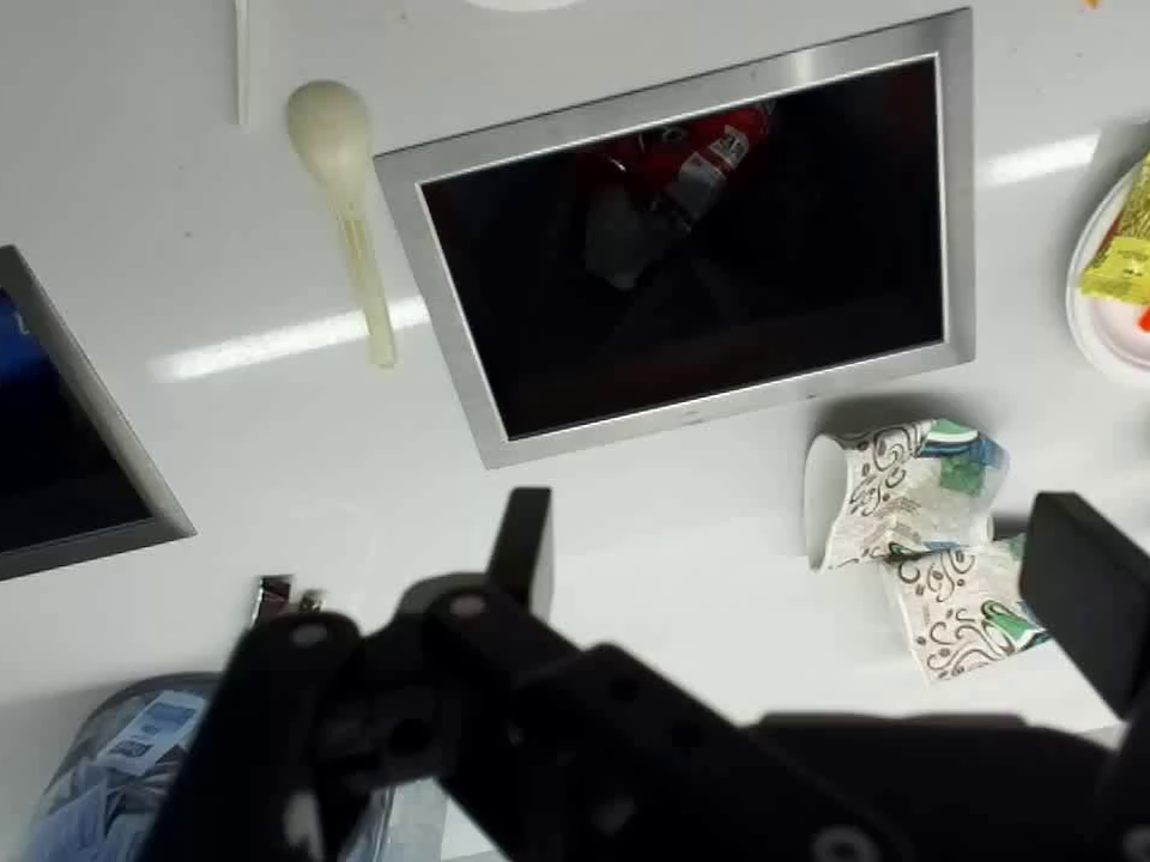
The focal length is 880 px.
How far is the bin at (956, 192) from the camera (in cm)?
45.4
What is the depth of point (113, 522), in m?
0.53
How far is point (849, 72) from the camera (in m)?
0.41
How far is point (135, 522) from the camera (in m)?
0.53
